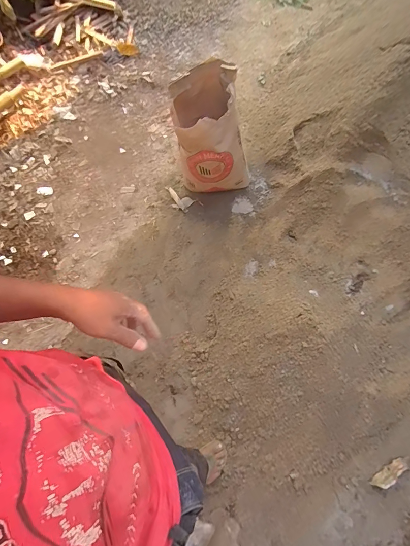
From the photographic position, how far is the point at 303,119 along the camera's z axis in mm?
1779

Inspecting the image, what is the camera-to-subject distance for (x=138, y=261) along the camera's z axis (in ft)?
5.159

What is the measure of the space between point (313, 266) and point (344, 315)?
318 mm

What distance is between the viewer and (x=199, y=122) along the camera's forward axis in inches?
48.44

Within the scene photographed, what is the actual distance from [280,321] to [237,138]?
0.835m

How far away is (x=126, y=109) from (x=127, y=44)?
65.8 centimetres

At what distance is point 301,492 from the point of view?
113.9cm

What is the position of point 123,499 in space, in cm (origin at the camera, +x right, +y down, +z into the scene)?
(-8.6, 23.9, 32.8)

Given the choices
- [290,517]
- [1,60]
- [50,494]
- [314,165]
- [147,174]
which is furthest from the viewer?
[1,60]

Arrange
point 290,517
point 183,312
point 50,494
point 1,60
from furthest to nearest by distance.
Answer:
point 1,60, point 183,312, point 290,517, point 50,494

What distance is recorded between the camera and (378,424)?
1.180 metres

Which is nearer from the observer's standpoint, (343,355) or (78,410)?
(78,410)

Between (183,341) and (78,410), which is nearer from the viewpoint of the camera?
(78,410)

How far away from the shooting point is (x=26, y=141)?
190.4 centimetres

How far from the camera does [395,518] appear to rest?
109.1cm

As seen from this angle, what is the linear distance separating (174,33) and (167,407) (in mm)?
2626

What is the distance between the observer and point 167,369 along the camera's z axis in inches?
53.39

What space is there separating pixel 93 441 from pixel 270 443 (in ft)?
3.367

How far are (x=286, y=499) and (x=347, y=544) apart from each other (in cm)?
23.8

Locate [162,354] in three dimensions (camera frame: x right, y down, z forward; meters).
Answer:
(-0.189, 0.365, 1.385)

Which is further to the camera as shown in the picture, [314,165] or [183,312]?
[314,165]

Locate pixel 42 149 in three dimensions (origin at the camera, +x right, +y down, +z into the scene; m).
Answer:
(-1.001, -0.761, 1.899)

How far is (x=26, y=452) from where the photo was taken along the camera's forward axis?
0.244 meters
